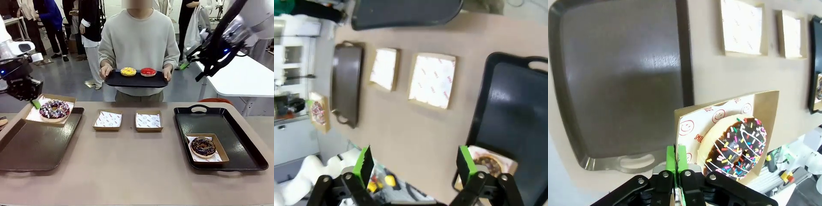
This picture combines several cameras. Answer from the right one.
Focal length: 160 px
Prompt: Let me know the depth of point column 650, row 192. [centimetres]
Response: 8.7 centimetres.

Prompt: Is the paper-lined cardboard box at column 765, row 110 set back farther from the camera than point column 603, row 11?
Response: No.

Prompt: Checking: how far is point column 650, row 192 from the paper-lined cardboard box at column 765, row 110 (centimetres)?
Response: 15.4 centimetres.

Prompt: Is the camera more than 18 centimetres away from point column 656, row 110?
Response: Yes.

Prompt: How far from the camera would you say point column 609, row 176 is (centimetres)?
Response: 35.2 centimetres.

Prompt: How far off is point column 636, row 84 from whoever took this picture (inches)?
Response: 12.3 inches.

